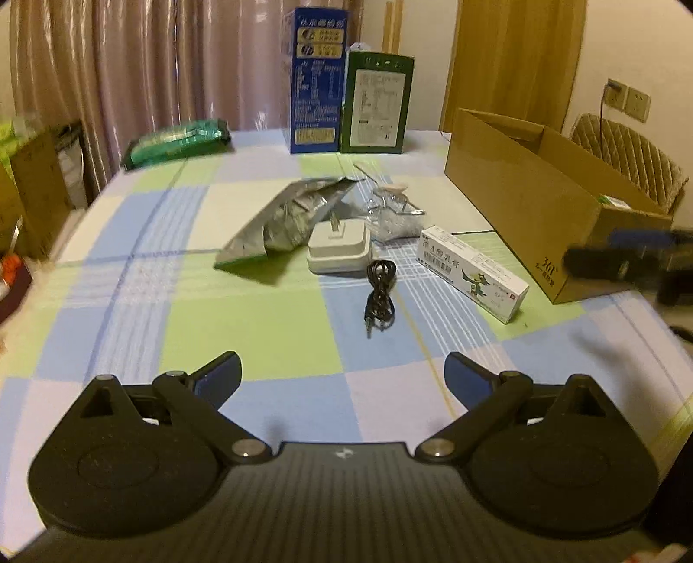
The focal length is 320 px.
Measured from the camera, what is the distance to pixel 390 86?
0.505 meters

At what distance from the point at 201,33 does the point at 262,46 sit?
0.288m

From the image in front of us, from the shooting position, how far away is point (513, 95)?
0.731 m

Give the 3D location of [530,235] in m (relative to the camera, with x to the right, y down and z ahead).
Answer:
(0.223, -0.049, 0.339)

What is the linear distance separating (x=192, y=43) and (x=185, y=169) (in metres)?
1.034

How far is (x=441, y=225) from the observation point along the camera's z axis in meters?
0.413

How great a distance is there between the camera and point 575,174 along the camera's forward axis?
443 mm

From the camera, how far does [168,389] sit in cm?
8.0

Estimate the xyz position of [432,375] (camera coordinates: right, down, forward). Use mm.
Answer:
(70, 77, 240)

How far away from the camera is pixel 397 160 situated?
1.897 ft

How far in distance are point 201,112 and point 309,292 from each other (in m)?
1.349

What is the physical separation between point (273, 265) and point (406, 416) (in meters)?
0.200

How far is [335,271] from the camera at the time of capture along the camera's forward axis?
32.0 centimetres

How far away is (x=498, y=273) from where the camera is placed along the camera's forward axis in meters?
0.281

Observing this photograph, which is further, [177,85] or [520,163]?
[177,85]

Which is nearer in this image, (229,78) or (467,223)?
(467,223)

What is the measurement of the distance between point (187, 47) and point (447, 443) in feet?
5.063

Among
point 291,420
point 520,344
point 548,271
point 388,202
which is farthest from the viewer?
point 388,202

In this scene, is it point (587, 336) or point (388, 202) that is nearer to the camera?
point (587, 336)

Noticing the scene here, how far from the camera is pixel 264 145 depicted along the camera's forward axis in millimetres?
595

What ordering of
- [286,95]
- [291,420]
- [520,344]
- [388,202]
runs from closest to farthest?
[291,420] < [520,344] < [388,202] < [286,95]

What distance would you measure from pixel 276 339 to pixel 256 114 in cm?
139.7

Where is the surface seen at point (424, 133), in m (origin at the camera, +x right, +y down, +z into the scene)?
(0.202, -0.362, 0.742)
